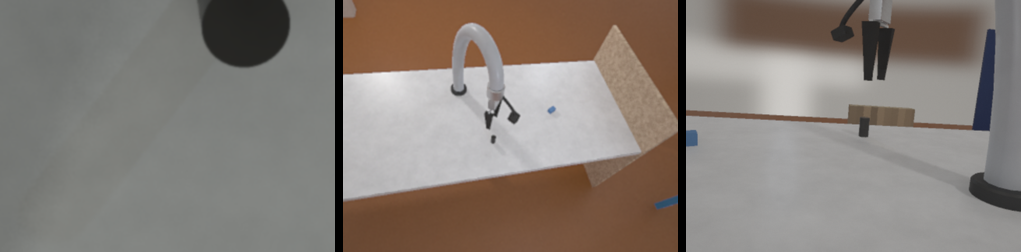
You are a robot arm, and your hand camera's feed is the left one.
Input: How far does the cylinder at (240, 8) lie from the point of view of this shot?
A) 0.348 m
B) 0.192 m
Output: B)
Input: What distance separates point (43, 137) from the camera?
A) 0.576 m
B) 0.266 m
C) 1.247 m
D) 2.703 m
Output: B)
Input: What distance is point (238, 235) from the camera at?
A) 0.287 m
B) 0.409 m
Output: A)
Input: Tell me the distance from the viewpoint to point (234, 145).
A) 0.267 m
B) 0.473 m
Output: A)
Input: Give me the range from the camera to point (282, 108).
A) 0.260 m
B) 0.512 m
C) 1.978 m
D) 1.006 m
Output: A)
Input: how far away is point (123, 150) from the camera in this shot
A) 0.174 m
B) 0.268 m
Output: B)
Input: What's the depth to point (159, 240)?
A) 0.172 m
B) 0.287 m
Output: B)
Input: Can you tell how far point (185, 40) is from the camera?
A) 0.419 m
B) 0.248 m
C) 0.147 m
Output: B)
